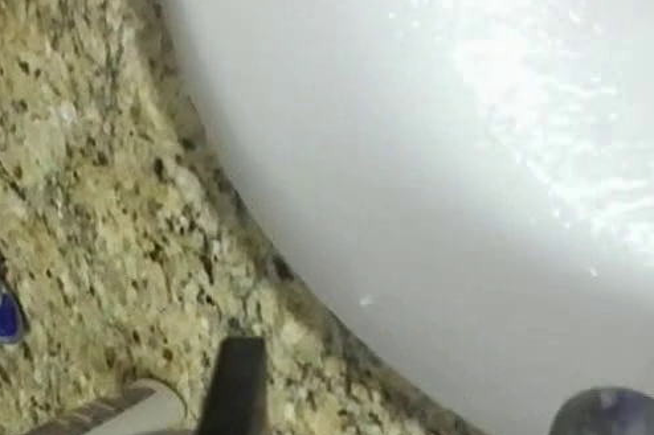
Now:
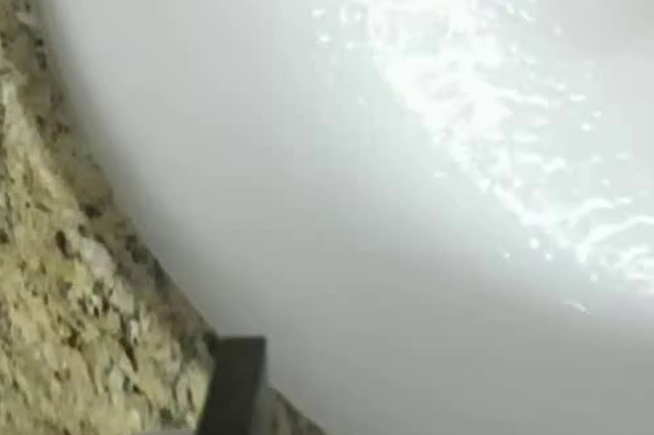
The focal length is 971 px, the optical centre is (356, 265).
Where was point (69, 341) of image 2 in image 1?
[151, 255]
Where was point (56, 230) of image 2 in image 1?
[155, 158]
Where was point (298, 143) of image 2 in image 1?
[366, 104]
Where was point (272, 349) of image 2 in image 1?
[330, 276]
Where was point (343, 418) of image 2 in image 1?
[386, 338]
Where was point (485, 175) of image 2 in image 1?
[522, 148]
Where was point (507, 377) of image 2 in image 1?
[526, 319]
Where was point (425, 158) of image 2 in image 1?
[473, 128]
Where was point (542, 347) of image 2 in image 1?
[556, 298]
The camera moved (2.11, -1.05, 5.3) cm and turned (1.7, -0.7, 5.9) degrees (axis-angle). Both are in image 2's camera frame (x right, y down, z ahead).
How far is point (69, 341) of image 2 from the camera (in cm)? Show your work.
In image 1: (151, 255)
Lens distortion: small
Corrected for the turn = (151, 255) rotated by (-1.7, 0.7, -5.9) degrees = (165, 304)
Parallax in x = 165 - 69 = 96 px
Pixels from centre = 165 - 356 = -191 px
Depth = (focal length · move right - pixels from centre · move ahead) / parallax = (971 · 2.11 - (-191) · 5.3) / 96 = (2048.81 - (-1012.3)) / 96 = 3061.11 / 96 = 31.9 cm
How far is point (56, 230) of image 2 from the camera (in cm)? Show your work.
In image 1: (155, 158)
Lens distortion: small
Corrected for the turn = (155, 158) rotated by (-1.7, 0.7, -5.9) degrees = (159, 208)
Parallax in x = 159 - 56 = 103 px
Pixels from centre = 159 - 356 = -197 px
Depth = (focal length · move right - pixels from centre · move ahead) / parallax = (971 · 2.11 - (-197) · 5.3) / 103 = (2048.81 - (-1044.1)) / 103 = 3092.91 / 103 = 30.0 cm
